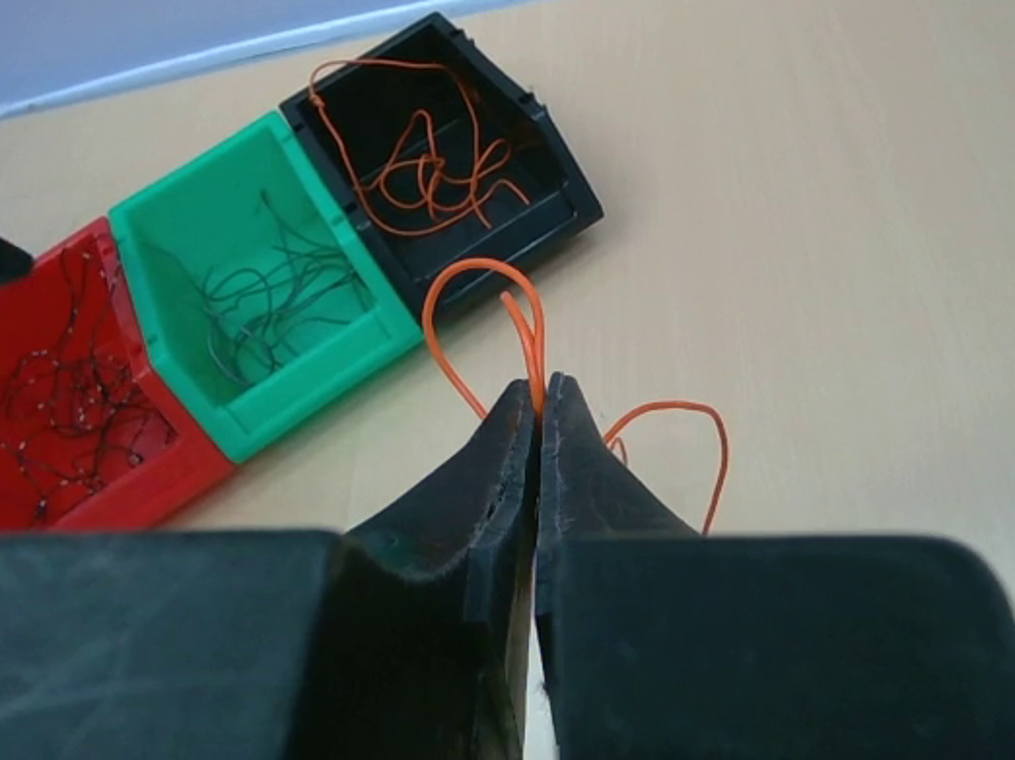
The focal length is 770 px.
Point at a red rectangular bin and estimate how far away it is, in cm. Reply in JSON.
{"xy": [69, 438], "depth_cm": 46.3}
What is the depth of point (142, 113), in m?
0.663
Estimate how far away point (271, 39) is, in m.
0.687
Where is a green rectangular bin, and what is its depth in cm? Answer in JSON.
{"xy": [267, 311], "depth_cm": 48.6}
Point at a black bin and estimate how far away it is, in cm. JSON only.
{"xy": [370, 103], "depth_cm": 50.3}
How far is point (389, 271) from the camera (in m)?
0.405
